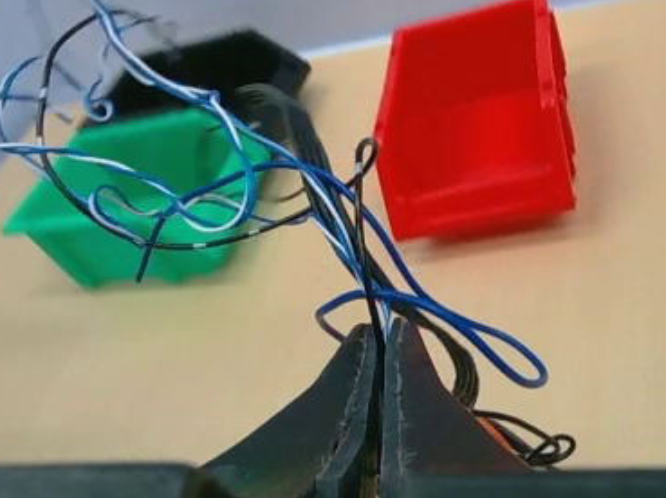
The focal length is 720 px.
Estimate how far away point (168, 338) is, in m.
0.522
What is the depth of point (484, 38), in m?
0.545
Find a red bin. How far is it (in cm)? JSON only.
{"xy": [473, 127], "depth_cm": 56.2}
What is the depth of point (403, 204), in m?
0.462
